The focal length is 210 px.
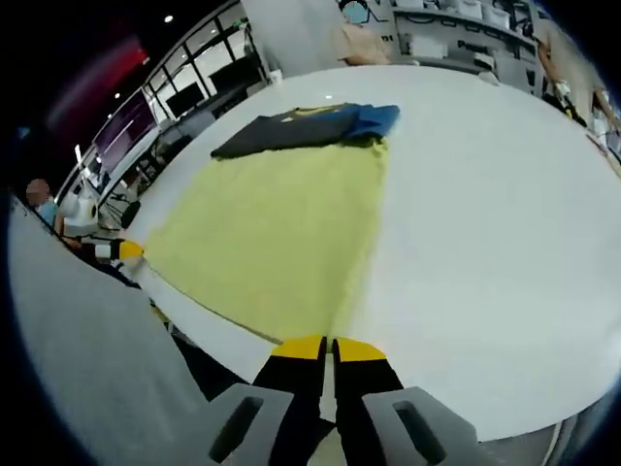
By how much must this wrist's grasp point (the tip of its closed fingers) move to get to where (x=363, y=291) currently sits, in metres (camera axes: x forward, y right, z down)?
(0.025, 0.021, -0.017)

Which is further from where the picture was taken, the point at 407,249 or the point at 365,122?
the point at 365,122

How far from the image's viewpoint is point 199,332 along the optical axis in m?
0.165

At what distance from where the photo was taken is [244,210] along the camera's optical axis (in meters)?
0.245

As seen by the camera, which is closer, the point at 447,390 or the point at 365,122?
the point at 447,390

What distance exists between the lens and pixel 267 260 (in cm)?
19.1

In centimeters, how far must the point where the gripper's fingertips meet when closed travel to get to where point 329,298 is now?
3.0

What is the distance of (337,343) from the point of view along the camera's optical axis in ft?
0.326

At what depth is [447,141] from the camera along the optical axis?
0.770 ft

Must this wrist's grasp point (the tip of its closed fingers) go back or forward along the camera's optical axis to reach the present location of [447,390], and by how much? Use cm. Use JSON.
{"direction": "back", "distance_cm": 3.5}

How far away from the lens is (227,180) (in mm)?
307

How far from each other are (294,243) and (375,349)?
0.128 meters

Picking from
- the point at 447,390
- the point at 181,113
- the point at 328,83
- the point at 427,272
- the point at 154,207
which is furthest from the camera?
the point at 181,113

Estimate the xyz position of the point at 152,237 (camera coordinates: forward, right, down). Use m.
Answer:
(0.296, -0.322, -0.009)

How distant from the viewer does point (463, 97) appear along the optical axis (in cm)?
33.3

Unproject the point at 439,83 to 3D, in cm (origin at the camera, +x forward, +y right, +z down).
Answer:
(41.5, 36.7, -49.2)

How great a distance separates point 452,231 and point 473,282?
5.2 cm

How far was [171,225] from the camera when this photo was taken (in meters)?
0.291

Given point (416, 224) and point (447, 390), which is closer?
point (447, 390)

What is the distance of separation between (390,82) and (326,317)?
67.2 centimetres

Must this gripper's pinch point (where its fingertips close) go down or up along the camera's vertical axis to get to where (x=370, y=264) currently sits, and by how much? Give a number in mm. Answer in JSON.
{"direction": "up", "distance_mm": 37}

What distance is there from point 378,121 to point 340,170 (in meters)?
0.121

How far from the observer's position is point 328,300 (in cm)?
15.5

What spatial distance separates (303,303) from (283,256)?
0.051m

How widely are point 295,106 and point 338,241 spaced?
47.2cm

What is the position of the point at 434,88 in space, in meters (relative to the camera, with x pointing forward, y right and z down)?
(0.386, 0.315, -0.427)

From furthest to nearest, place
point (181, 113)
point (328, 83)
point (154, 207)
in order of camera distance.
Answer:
point (181, 113) > point (328, 83) > point (154, 207)
